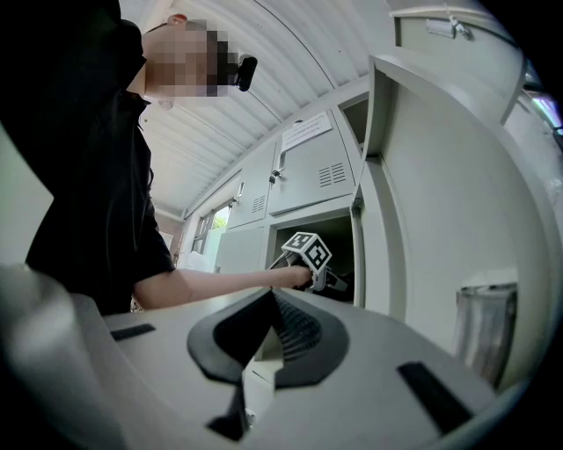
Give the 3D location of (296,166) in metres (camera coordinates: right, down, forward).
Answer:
(0.055, -0.189, 0.415)

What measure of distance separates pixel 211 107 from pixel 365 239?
6.612ft

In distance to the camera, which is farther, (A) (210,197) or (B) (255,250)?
(A) (210,197)

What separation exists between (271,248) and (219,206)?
2.989 m

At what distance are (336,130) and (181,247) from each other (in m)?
4.261

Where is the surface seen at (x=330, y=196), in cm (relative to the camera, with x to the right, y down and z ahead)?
(12.1, -6.7, 30.6)

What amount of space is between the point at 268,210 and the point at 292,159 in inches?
7.95

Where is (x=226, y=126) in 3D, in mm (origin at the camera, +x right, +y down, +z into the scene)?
(-715, -1310, 1471)

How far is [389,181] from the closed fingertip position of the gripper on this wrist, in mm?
156

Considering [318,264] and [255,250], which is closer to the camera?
[318,264]

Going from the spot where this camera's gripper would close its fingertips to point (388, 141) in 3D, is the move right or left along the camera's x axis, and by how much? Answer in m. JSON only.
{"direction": "right", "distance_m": 0.111}

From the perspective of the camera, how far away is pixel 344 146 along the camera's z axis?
12.74 inches

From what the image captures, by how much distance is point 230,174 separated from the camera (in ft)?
6.875

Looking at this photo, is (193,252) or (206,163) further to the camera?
(206,163)

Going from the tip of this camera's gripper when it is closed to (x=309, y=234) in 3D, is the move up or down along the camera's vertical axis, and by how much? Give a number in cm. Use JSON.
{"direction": "up", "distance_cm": 2.9}

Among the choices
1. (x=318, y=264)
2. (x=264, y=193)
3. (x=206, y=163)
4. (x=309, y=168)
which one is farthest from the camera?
(x=206, y=163)

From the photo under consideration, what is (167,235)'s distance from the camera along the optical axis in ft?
11.187

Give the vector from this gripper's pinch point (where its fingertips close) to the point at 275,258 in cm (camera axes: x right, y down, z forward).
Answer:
(-0.7, 5.7, 30.3)

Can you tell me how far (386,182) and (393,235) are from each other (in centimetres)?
5.8

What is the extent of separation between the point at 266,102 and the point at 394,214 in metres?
1.777

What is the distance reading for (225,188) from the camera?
2.317 metres

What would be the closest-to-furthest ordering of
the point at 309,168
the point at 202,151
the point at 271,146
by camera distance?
1. the point at 309,168
2. the point at 271,146
3. the point at 202,151

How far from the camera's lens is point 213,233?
277.1cm

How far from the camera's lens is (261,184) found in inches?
21.49

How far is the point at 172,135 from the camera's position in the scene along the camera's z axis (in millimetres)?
1482

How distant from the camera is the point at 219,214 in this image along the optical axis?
2971 mm

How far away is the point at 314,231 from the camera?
0.408 m
